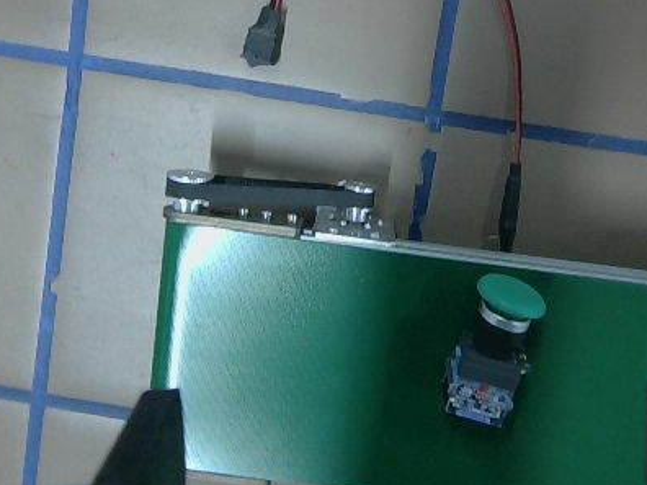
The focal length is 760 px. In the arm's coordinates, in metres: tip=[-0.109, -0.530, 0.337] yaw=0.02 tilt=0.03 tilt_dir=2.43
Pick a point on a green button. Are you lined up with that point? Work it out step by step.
Green button: at (505, 294)
Going straight down, the gripper lands at: (383, 168)
Error right in the image: about 0.064 m
Error up in the image: about -0.057 m
Image right, in the arm's axes = (cos(yaw), sin(yaw)) = (cos(0.02), sin(0.02)) = (1.000, 0.020)
Image up, in the arm's axes = (-sin(yaw), cos(yaw)) = (-0.020, 1.000)
Move = error right * image right + error up * image up = 0.064 * (1.000, 0.020) + (-0.057) * (-0.020, 1.000) = (0.065, -0.056) m
Target = tip + move = (-0.109, -0.530) + (0.065, -0.056) = (-0.044, -0.586) m
Distance to move = sqrt(0.065^2 + (-0.056)^2) = 0.086 m
Lined up (within 0.02 m)? 0.086 >= 0.02, so no
